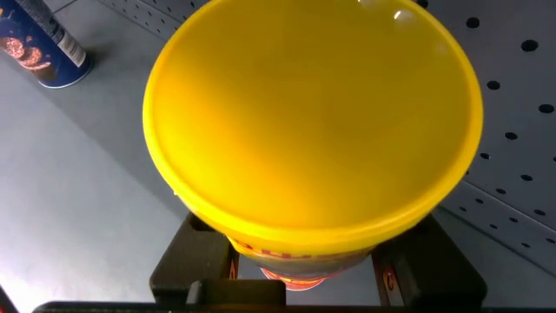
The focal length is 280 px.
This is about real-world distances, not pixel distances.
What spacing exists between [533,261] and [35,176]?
469 mm

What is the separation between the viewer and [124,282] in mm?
243

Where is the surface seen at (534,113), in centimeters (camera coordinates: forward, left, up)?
(15.8, -14.3, 2.5)

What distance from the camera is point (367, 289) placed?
22.9 centimetres

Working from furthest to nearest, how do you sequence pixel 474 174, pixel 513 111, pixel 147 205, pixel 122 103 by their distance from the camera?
1. pixel 122 103
2. pixel 147 205
3. pixel 474 174
4. pixel 513 111

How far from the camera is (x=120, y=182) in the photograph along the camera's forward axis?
11.42 inches

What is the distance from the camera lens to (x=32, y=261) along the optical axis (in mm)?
253

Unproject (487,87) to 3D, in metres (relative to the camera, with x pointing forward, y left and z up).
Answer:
(0.164, -0.122, 0.041)

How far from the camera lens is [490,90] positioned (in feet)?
0.539

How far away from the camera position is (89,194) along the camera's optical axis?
0.933ft

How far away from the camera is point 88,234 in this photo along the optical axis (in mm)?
264

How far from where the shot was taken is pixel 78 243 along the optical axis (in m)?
0.260

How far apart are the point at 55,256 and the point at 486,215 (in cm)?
36.9

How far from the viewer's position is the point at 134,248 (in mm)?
257

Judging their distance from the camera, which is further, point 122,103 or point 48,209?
point 122,103

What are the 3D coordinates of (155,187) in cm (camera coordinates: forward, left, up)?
(28.6, 12.0, -3.0)

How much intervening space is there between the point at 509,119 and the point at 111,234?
31.9 cm

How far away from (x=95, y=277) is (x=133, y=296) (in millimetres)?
40

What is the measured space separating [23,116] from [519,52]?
461mm

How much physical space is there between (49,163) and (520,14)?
1.311ft

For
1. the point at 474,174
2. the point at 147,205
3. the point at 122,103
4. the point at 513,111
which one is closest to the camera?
the point at 513,111

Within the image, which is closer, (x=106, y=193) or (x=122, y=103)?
(x=106, y=193)

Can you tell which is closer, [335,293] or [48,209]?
[335,293]
